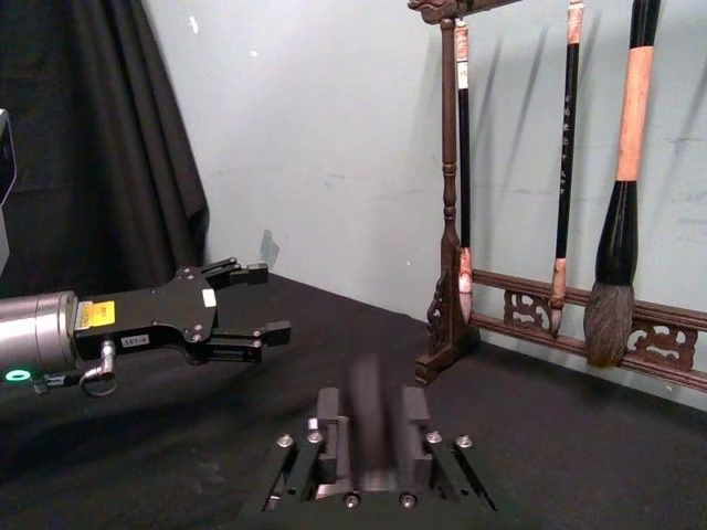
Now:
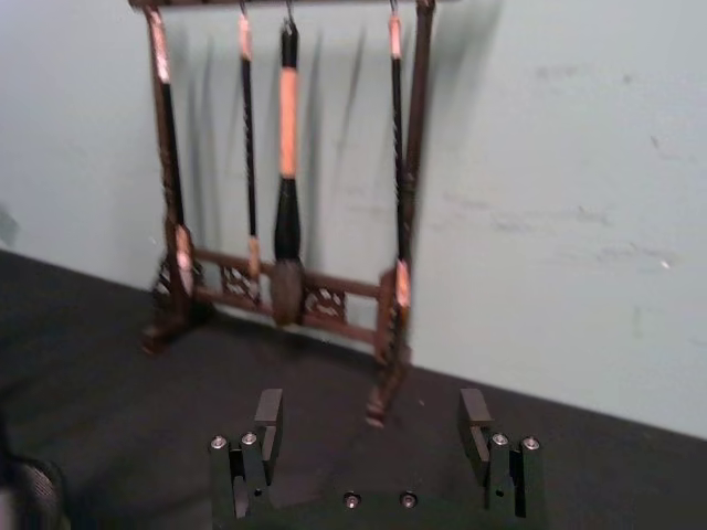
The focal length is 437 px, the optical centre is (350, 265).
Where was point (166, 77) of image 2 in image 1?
[464, 83]
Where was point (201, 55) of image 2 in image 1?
[486, 58]
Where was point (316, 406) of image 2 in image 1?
[655, 479]
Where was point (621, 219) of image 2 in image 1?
out of view
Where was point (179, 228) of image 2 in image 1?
[463, 247]
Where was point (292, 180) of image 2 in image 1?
[632, 185]
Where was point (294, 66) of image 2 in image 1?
[650, 40]
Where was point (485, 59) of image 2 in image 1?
out of view
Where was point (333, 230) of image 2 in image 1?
[657, 248]
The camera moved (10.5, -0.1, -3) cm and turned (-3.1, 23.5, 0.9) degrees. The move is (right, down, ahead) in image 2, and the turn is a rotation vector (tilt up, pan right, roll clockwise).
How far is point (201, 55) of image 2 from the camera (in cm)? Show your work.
Same point in image 1: (486, 58)
Lens distortion: small
Corrected for the turn = (486, 58) rotated by (3.1, -23.5, -0.9) degrees = (300, 36)
Shift in x = 300 - 201 = 99 px
Pixels from centre = 300 - 350 = -50 px
Depth = (focal length * move right - pixels from centre * move ahead) / shift = (437 * 10.5 - (-50) * (-3)) / 99 = (4588.5 - 150) / 99 = 4438.5 / 99 = 44.8 cm
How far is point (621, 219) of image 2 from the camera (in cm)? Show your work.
Same point in image 1: out of view, so can't triangulate
Depth by eye ~ 33.3 cm
